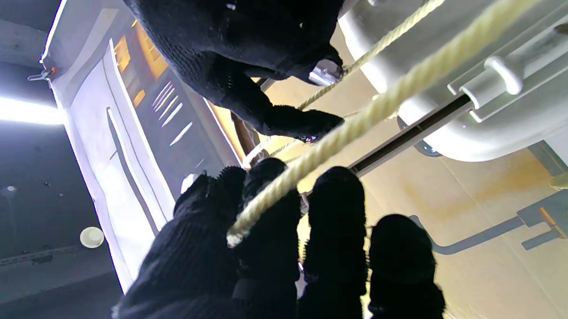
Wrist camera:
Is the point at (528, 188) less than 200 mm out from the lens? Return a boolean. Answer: False
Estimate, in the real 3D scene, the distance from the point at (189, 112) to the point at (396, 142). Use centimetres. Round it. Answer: Roughly 47 cm.
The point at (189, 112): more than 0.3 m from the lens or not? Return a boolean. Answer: True
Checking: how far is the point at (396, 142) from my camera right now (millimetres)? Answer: Roughly 168 mm.
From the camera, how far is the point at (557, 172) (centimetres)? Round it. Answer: Roughly 31 cm.
